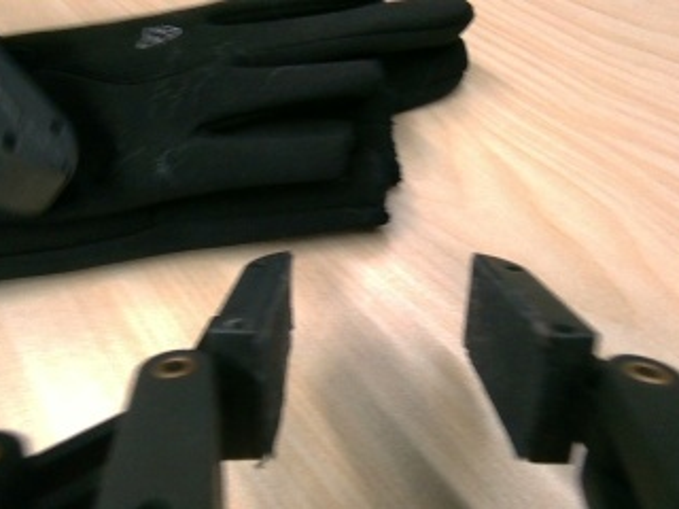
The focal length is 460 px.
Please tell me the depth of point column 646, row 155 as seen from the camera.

It's roughly 6.0 in from the lens.

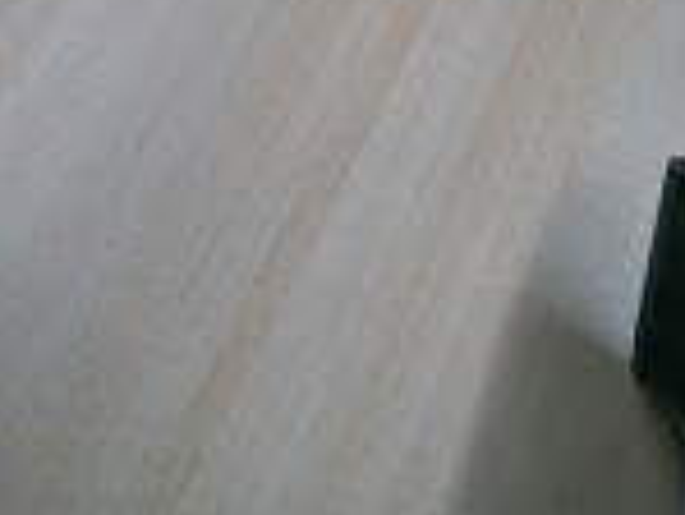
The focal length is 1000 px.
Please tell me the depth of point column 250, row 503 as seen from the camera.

It's roughly 4.0 in from the lens.

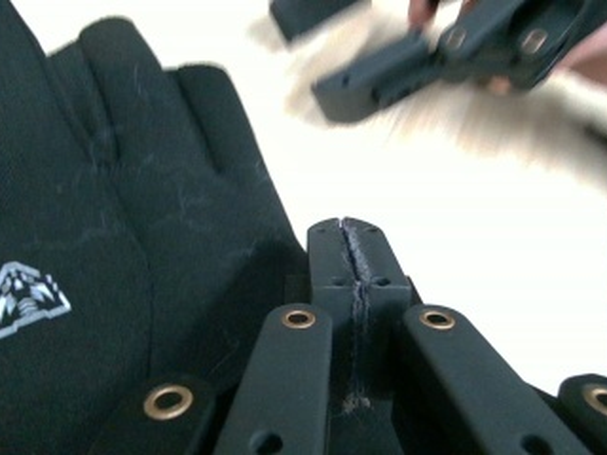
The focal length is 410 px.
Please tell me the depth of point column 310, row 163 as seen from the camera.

It's roughly 6.5 in from the lens.

